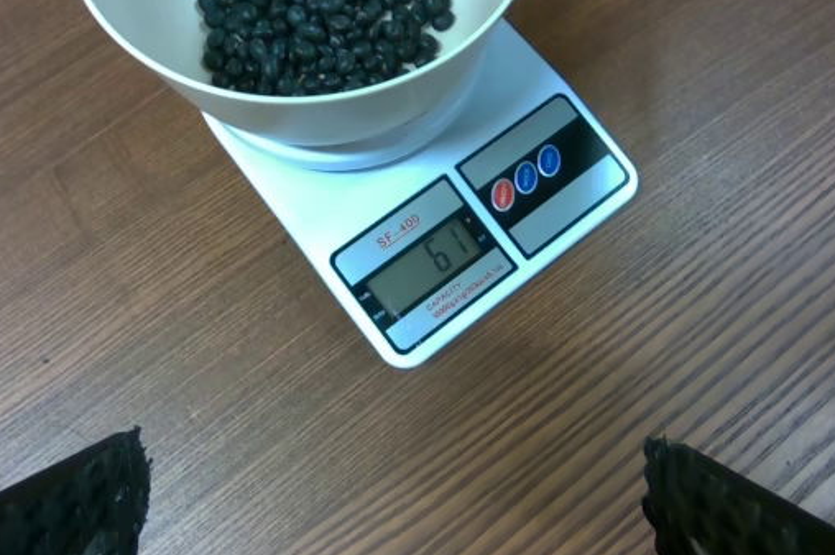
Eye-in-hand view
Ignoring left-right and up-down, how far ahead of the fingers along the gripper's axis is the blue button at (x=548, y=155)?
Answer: 18.4 centimeters
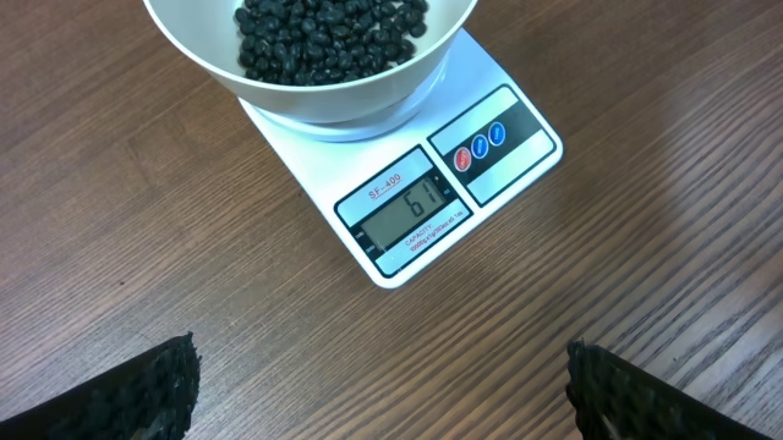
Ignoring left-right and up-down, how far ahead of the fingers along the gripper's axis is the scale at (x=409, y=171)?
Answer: 16.3 centimeters
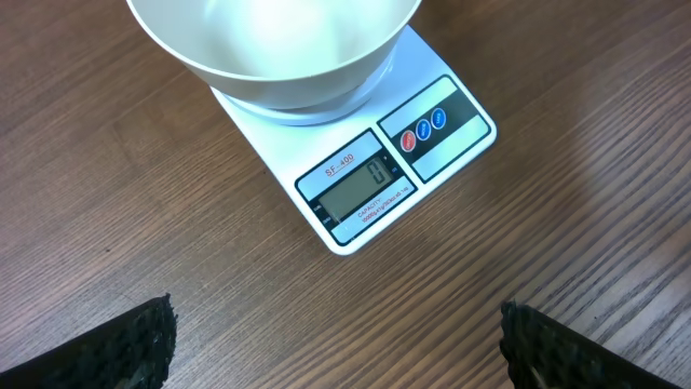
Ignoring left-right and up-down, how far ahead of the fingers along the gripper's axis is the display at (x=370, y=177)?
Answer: 15.4 centimeters
